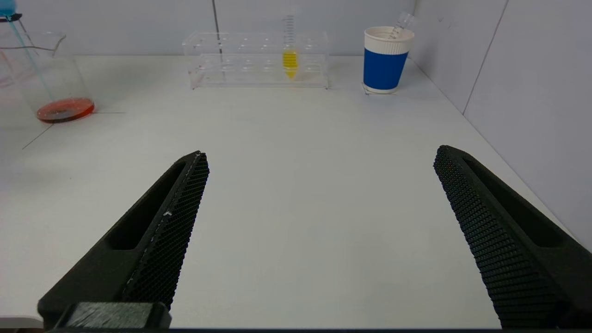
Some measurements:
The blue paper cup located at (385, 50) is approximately 63 mm in width.
